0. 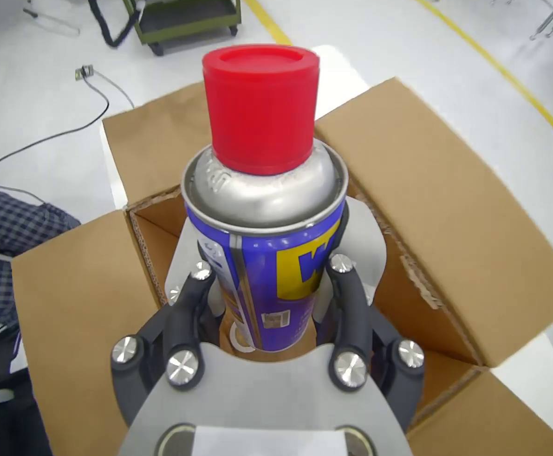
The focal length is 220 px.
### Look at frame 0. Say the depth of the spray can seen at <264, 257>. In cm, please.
7.7

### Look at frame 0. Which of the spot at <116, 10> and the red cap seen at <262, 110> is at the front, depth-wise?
red cap seen at <262, 110>

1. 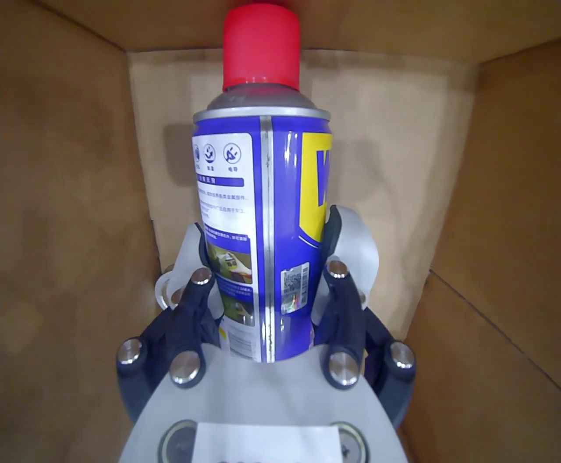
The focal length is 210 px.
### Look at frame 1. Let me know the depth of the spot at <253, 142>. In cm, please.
7.2

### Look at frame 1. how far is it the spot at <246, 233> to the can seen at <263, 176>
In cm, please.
2.4

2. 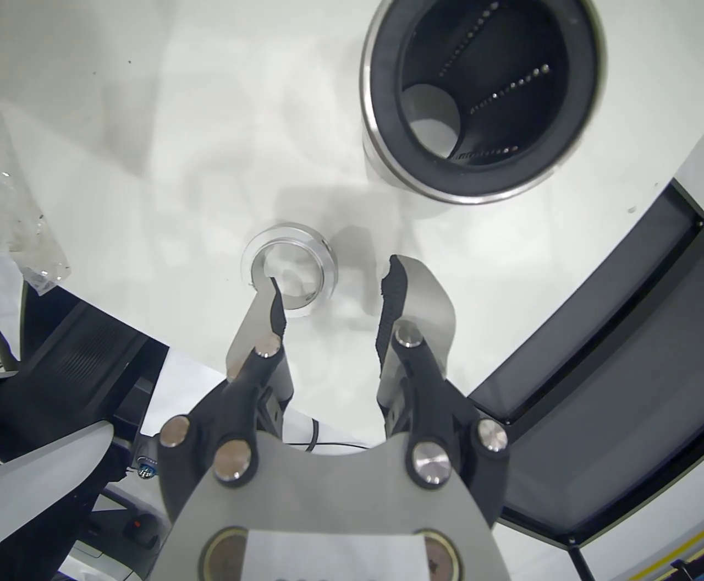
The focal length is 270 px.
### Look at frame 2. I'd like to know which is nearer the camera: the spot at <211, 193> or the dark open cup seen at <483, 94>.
dark open cup seen at <483, 94>

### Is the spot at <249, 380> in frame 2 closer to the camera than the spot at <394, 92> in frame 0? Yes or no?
Yes

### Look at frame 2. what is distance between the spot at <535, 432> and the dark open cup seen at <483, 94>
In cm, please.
54.3

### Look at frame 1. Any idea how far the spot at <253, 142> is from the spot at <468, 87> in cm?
14.3

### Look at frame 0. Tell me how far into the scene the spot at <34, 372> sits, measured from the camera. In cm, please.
17.0

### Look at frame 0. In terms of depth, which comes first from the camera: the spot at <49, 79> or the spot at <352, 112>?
spot at <352, 112>

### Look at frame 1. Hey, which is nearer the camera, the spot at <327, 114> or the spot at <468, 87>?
spot at <327, 114>

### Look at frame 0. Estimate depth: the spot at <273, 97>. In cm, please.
5.4

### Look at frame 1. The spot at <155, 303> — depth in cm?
16.9

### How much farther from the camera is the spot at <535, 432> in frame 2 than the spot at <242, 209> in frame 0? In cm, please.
34.5

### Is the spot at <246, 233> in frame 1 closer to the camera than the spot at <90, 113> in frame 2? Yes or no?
Yes

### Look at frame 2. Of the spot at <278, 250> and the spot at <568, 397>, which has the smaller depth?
spot at <278, 250>

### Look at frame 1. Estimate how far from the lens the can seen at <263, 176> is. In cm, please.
7.6

